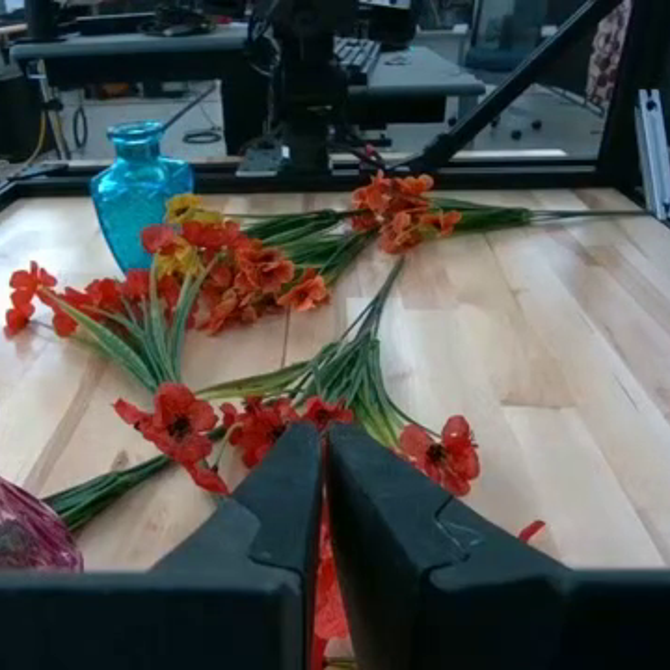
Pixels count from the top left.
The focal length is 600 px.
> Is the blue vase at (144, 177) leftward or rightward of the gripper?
Left
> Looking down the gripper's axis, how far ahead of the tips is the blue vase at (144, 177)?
40.0 cm
